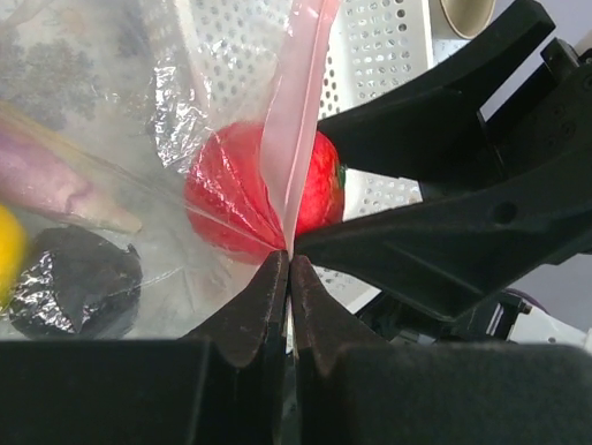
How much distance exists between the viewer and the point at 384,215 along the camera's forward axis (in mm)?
173

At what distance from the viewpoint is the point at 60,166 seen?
0.734ft

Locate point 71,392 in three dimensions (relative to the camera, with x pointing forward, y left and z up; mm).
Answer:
(32, 16, -12)

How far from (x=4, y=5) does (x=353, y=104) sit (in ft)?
0.996

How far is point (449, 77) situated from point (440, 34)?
1.131 ft

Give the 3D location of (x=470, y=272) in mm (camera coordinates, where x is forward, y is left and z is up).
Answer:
(186, -71, -20)

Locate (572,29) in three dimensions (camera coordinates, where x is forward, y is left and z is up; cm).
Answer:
(58.8, -36.8, 25.6)

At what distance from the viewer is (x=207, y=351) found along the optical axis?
34 mm

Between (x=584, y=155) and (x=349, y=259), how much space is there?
9.0 centimetres

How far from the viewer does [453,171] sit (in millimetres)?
226

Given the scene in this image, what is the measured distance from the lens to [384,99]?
0.678 feet

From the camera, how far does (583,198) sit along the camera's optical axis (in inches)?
5.45

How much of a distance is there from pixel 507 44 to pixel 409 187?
0.268 metres

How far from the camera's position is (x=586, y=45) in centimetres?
18.1

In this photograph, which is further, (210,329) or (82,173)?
(82,173)

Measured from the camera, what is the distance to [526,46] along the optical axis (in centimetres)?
18.1

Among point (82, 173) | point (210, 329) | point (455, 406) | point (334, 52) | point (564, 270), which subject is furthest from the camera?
point (564, 270)

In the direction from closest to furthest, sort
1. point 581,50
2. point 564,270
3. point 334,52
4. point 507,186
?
point 507,186 < point 581,50 < point 334,52 < point 564,270

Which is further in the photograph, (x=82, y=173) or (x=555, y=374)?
(x=82, y=173)

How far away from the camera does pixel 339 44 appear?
0.425 meters

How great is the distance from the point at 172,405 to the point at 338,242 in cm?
14.7

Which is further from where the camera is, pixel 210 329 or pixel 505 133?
pixel 505 133

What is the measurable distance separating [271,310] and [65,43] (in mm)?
249
